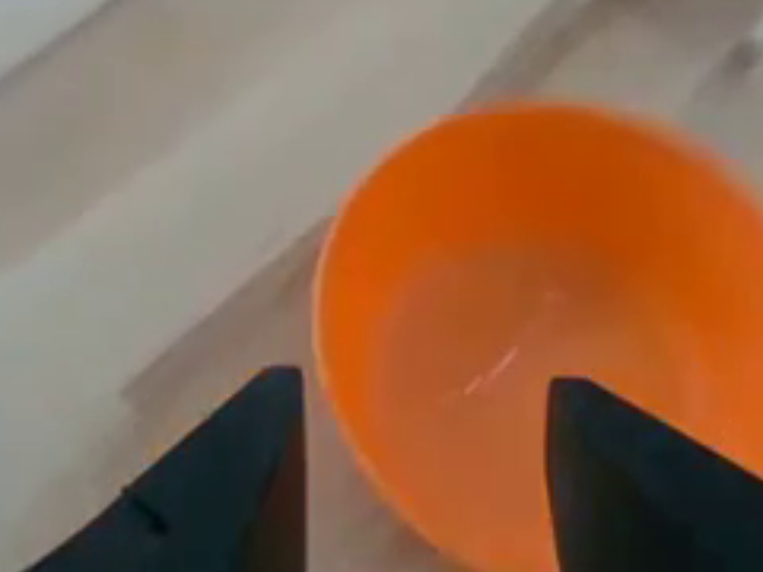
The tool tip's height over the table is 5.8in.
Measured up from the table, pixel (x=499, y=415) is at 0.0in.
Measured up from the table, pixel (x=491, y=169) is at 1.1in.
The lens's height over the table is 9.9in.
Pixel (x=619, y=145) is 1.6in above the table.
